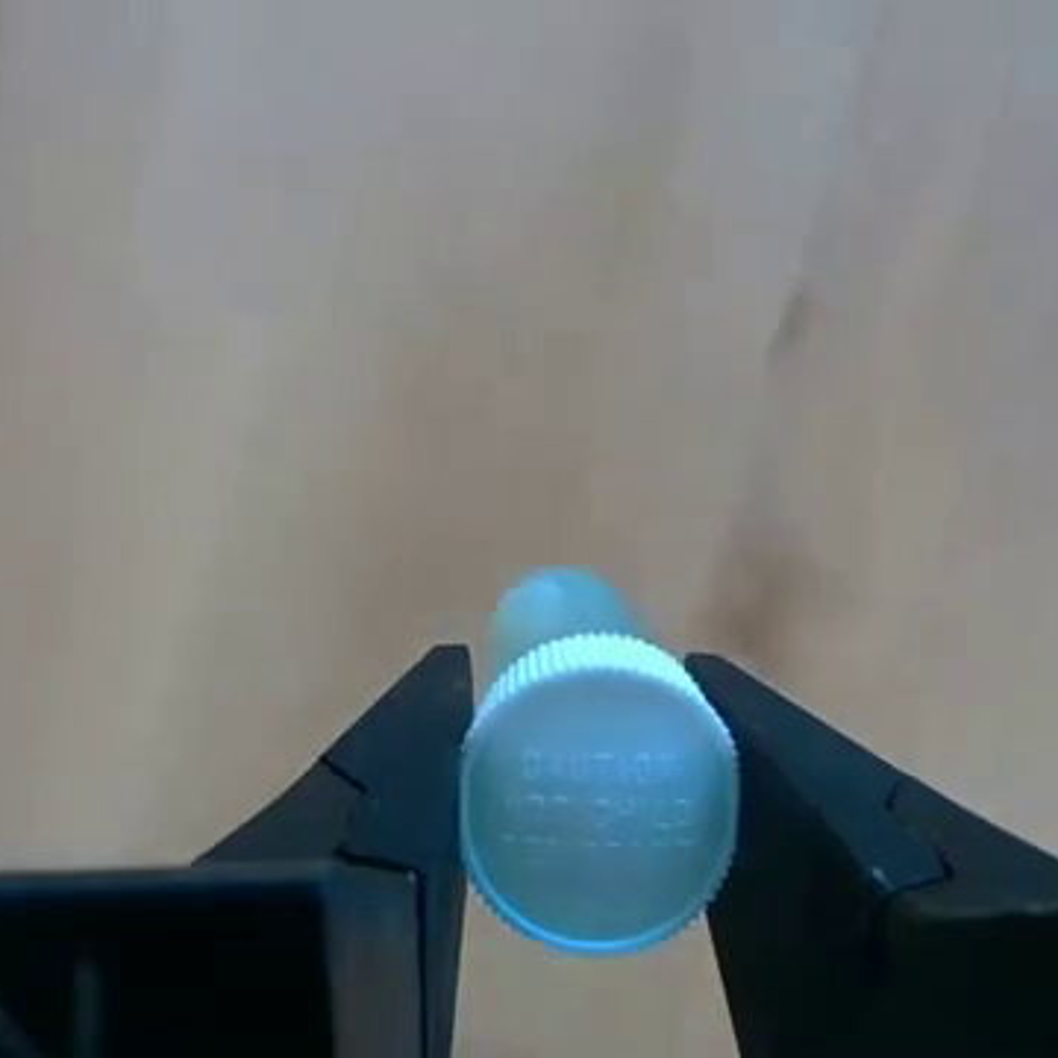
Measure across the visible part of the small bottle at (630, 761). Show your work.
Actual size ~ 2.3 cm
Edges: (462, 761), (736, 761)
Apparent size = 736 - 462 = 274 px
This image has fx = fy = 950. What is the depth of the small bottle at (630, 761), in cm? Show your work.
Depth = focal length * actual size / apparent size = 950 * 2.3 / 274 = 8.0 cm
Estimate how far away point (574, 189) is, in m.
0.27
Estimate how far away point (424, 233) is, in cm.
27.0
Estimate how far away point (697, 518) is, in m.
0.28
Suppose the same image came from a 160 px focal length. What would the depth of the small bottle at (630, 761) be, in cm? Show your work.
Depth = focal length * actual size / apparent size = 160 * 2.3 / 274 = 1.3 cm
